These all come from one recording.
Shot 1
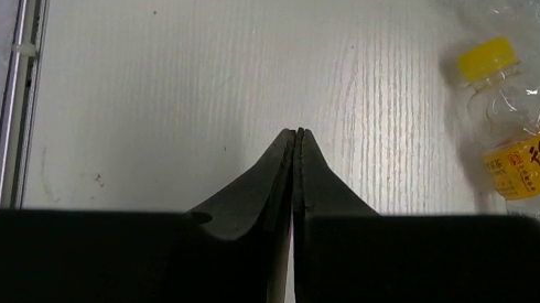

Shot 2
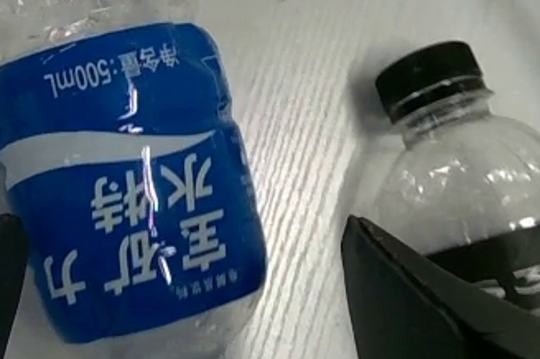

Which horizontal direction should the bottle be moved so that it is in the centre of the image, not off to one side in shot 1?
left

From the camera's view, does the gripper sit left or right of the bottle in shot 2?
right

